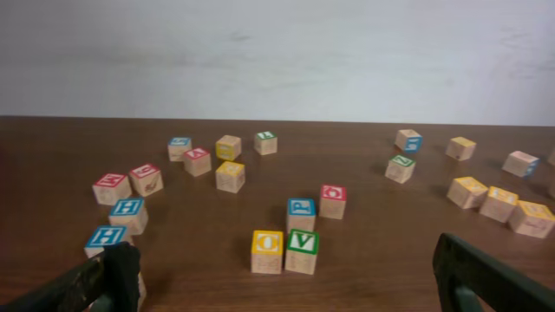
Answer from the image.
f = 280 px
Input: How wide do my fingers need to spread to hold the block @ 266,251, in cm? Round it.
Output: 3cm
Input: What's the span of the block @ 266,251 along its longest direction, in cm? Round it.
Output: 4cm
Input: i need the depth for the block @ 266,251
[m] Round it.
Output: 0.27m
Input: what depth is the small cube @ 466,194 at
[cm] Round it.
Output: 38cm
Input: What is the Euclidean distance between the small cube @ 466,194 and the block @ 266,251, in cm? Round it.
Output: 29cm
